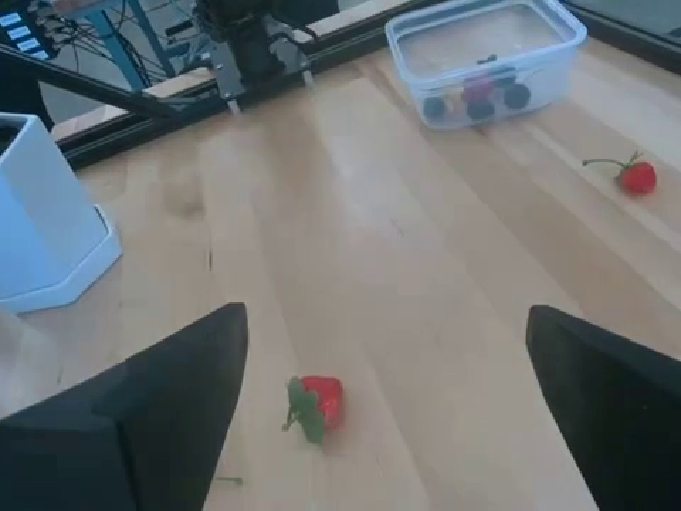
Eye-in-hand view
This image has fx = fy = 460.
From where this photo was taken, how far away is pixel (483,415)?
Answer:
26.8 centimeters.
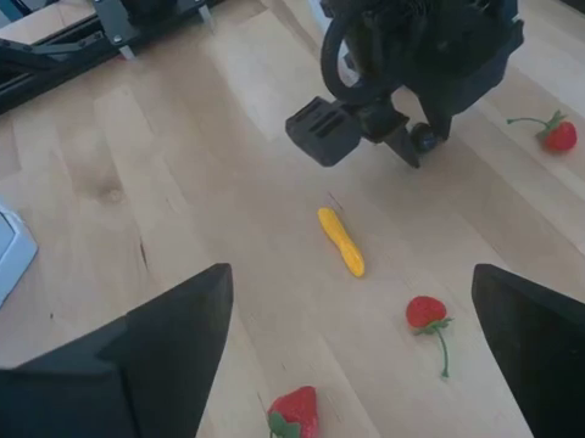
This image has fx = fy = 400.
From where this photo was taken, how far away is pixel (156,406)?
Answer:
6.7 centimeters.
